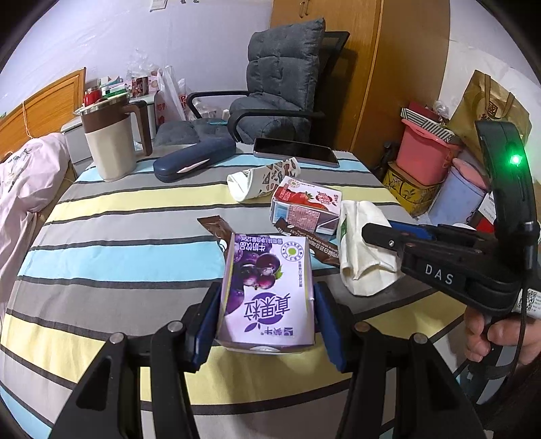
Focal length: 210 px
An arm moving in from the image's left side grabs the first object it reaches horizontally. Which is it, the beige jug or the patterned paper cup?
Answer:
the beige jug
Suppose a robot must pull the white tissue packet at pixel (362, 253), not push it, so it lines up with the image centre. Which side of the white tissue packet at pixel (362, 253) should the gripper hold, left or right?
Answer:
left
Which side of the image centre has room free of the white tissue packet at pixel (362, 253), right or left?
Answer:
left
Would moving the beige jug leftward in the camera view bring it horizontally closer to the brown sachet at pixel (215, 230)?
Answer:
no
